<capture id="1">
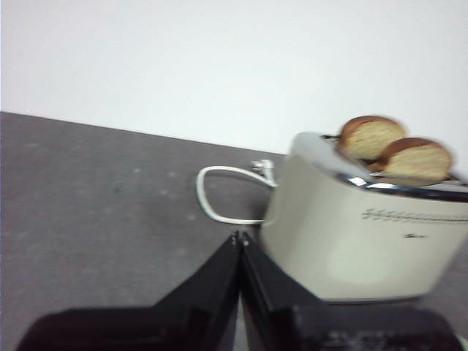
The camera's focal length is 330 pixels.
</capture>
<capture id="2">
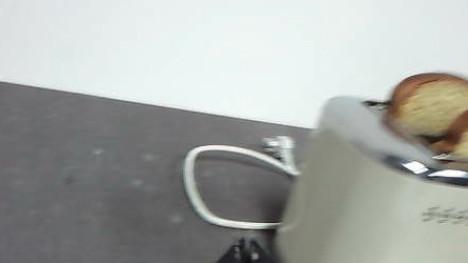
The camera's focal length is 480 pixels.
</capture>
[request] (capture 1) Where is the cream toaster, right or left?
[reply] Right
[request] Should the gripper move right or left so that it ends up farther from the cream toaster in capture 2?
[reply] Left
